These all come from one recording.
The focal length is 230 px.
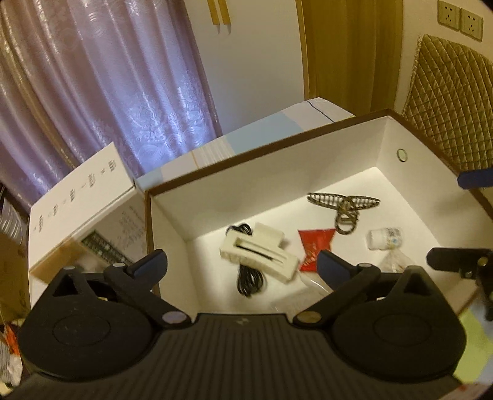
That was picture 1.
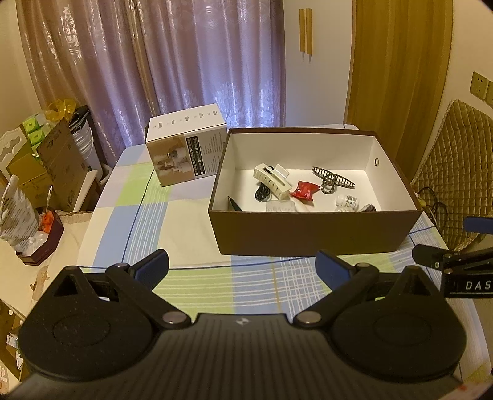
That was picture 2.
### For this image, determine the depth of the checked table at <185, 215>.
47.4 centimeters

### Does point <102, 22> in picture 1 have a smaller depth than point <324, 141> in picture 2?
no

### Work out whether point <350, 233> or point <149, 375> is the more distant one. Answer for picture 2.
point <350, 233>

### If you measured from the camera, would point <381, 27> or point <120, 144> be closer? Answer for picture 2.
point <381, 27>

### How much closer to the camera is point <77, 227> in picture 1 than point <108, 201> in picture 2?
32.1 centimeters

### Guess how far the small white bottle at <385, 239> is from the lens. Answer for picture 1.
24.1 centimeters

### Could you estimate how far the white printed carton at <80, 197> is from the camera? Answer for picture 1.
22.9 centimeters

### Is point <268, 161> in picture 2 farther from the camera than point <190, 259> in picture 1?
yes

